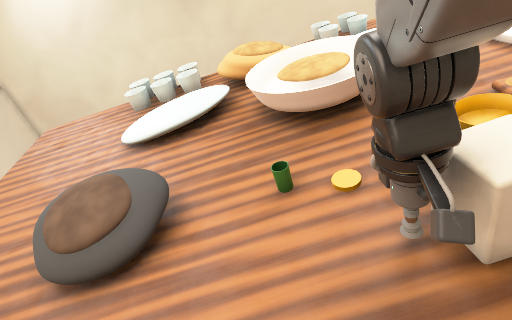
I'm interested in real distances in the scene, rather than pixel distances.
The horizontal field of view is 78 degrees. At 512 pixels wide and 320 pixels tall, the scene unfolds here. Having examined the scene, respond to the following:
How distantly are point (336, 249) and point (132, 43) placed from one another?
2.265 metres

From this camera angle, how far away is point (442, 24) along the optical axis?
0.524ft

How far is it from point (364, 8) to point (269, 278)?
2.480m

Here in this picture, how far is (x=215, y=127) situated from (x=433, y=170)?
593 mm

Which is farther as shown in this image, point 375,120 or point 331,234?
point 331,234

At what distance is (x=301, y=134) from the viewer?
0.641m

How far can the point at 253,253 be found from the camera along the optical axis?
42.4cm

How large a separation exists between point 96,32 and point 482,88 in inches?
89.94

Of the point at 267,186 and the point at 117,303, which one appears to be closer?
the point at 117,303

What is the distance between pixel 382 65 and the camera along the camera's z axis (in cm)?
22.7

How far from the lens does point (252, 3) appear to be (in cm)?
221.8

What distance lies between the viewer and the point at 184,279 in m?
0.421

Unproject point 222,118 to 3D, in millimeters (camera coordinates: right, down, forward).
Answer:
(-86, -107, 816)

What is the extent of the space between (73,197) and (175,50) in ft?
6.616

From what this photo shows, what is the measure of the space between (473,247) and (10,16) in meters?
2.664

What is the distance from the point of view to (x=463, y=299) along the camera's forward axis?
1.002 feet

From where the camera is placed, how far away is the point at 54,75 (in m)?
2.242

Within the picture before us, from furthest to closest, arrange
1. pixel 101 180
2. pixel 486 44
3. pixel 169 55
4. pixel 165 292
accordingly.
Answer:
pixel 169 55
pixel 486 44
pixel 101 180
pixel 165 292

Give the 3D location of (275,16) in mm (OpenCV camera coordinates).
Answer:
(141, -1034, 2287)

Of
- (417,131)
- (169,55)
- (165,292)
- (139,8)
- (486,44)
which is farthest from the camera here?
(169,55)

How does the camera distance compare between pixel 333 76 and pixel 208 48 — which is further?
pixel 208 48

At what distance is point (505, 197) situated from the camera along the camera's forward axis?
0.274 meters

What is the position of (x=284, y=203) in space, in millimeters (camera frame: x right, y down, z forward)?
(44, 67, 487)
